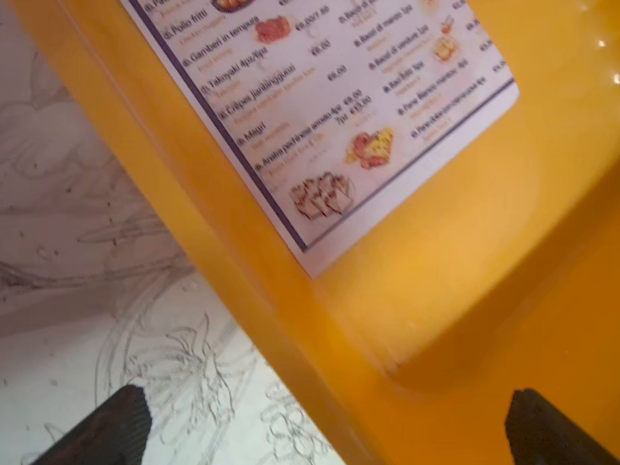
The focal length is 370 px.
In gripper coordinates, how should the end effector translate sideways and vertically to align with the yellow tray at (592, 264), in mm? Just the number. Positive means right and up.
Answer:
138, -28
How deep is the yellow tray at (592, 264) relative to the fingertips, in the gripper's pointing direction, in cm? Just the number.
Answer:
9.6
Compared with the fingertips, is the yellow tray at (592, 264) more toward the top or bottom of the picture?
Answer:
top
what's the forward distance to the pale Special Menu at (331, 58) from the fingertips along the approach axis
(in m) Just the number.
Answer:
0.121
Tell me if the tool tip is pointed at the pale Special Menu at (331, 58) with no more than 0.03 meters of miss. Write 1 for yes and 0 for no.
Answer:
0
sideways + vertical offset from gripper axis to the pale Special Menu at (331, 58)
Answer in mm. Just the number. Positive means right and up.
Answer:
1, 65
